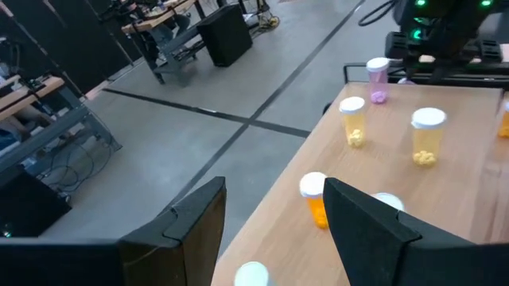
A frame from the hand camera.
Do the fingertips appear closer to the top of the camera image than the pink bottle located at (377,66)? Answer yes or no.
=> No.
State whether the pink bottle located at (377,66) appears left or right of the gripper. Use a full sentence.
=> The side of the gripper that the pink bottle located at (377,66) is on is the right.
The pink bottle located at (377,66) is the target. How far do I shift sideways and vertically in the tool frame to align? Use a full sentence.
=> Aligning the claw with the pink bottle located at (377,66) in the gripper's frame takes 0.15m to the right and 0.04m up.
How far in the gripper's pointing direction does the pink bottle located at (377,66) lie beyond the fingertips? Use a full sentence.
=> The fingertips would come level with the pink bottle located at (377,66) after a forward move of 0.25m.
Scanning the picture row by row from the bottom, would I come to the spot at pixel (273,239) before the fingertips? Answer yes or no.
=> Yes.
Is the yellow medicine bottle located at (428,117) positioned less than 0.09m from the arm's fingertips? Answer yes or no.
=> no
